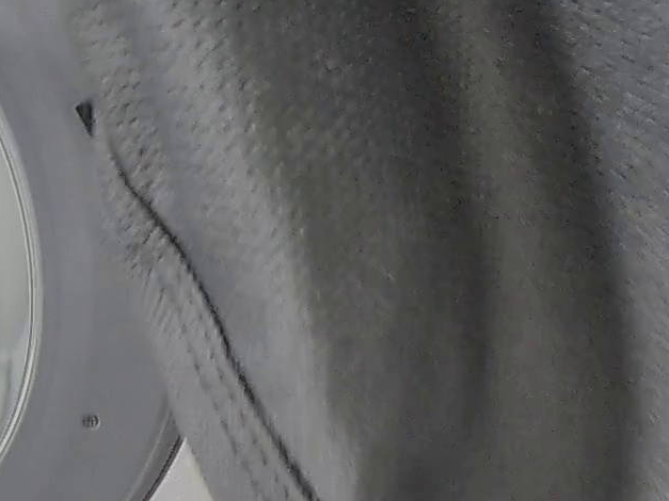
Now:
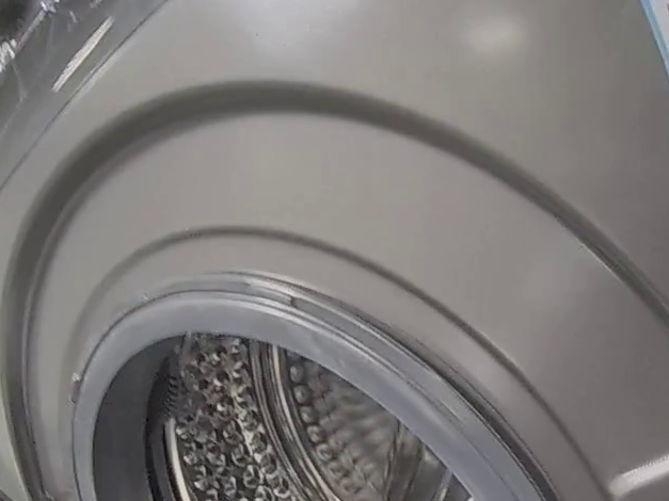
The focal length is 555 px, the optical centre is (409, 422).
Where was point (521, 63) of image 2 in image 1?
out of view
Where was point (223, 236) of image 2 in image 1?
out of view
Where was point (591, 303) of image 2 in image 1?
out of view
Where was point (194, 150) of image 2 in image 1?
out of view
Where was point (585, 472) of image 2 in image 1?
out of view
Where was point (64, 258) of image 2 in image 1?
out of view
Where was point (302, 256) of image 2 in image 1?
out of view
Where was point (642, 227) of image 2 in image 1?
out of view
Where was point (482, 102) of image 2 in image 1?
out of view
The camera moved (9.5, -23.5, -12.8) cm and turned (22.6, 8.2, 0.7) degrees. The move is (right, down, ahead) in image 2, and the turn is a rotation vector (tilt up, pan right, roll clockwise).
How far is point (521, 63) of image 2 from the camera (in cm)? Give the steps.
Same point in image 1: out of view, so can't triangulate
Depth by eye: about 12.9 cm
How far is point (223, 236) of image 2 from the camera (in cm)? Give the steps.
Same point in image 1: out of view, so can't triangulate
Depth by eye: about 20.8 cm
